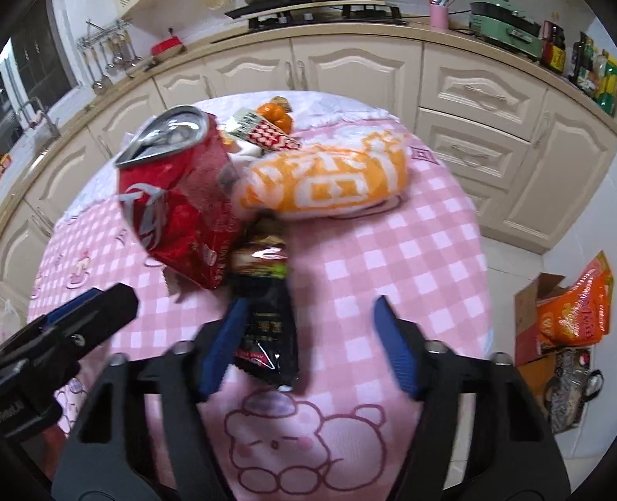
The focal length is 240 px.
Question: Which sits closer to the camera, the crushed red can @ (175, 192) or the orange snack bag @ (328, 181), in this frame?
Answer: The crushed red can

Question: Let me check the distance from the orange snack bag @ (328, 181) to the black snack packet @ (265, 310).
Answer: About 7.7 centimeters

Question: How much distance separates the camera from the black snack packet @ (265, 310)?
Answer: About 11.3 centimeters

